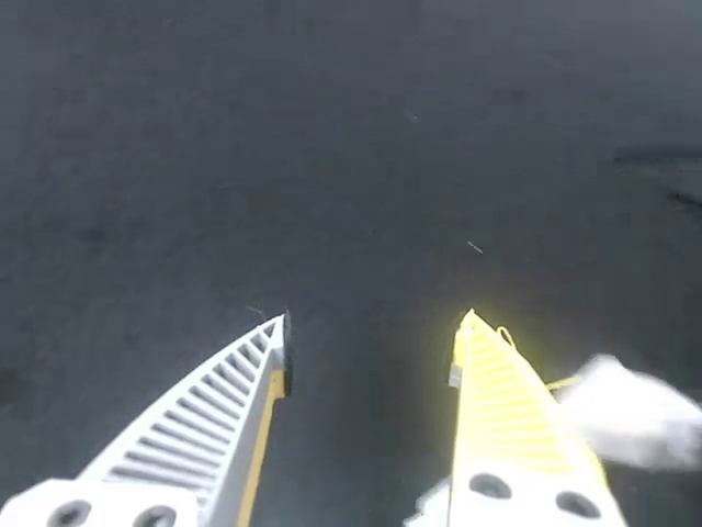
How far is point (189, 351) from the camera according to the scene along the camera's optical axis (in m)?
0.202

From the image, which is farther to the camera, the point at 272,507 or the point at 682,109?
the point at 682,109

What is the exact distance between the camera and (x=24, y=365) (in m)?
0.192

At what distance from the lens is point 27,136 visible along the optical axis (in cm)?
25.2

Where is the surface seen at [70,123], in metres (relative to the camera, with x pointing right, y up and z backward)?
(-0.138, 0.068, -0.260)

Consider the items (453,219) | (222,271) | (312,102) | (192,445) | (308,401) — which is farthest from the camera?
(312,102)

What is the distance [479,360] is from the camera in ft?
0.337

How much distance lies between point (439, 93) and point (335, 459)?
21.6 centimetres

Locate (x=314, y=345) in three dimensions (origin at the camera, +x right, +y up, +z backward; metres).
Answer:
(-0.010, -0.037, -0.209)

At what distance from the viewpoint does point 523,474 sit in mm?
75

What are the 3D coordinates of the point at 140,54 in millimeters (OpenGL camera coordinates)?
(-115, 118, -293)

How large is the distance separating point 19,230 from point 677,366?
0.297 m

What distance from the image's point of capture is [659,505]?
0.188m

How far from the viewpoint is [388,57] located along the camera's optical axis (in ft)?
1.030

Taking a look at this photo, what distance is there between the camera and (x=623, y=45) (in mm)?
342

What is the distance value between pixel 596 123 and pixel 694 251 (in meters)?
0.093

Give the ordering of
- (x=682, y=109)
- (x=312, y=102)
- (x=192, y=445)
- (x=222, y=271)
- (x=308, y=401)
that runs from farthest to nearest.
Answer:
(x=682, y=109), (x=312, y=102), (x=222, y=271), (x=308, y=401), (x=192, y=445)

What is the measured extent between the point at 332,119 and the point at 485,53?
0.121m

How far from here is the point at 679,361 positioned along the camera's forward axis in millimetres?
221

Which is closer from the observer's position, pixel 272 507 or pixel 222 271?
pixel 272 507

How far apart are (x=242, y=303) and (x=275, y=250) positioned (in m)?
0.030

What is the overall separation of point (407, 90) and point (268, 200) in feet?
0.384

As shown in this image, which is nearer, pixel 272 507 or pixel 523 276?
pixel 272 507
